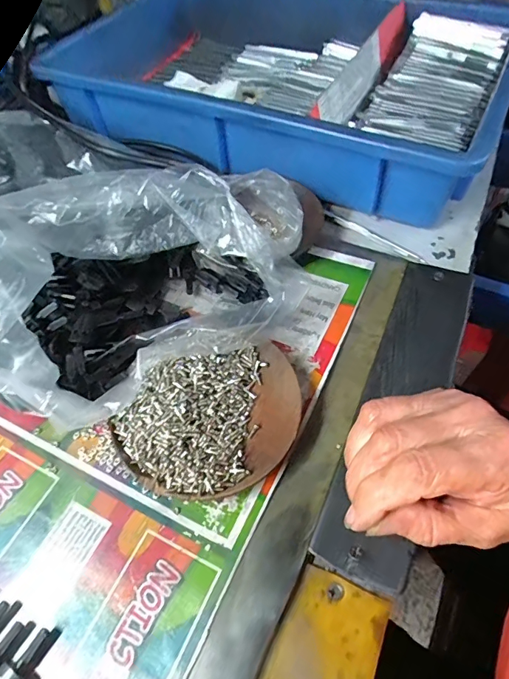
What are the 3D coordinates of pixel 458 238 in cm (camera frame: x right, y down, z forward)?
(16.9, -8.4, 36.6)

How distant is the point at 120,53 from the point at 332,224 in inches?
17.06

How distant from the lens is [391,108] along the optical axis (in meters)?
0.417

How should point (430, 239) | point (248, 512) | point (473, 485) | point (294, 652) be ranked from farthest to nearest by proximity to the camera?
point (430, 239) > point (248, 512) > point (294, 652) > point (473, 485)

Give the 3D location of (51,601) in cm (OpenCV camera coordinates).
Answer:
(-10.6, 13.7, 22.4)

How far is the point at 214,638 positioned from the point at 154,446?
0.100 metres

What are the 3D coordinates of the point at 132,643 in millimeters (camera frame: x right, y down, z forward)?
(-60, 150, 213)

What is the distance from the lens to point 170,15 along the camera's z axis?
1.909 feet

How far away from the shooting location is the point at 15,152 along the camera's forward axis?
0.331 meters

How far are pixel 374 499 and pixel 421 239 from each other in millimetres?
248

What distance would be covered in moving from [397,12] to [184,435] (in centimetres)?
47.9

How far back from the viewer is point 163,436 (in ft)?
0.818

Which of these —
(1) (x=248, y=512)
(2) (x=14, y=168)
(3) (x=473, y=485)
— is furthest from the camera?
(2) (x=14, y=168)

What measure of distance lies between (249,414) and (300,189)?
21.0cm

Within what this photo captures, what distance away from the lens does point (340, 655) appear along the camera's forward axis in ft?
0.679

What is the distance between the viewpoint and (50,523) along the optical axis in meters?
0.248

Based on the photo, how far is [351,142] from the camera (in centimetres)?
32.6

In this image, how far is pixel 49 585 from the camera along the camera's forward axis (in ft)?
0.754

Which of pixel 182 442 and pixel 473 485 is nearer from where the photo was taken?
pixel 473 485

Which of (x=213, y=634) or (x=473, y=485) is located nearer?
(x=473, y=485)

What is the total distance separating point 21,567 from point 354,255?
311mm

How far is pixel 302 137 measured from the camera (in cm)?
34.8

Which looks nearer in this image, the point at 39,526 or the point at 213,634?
the point at 213,634
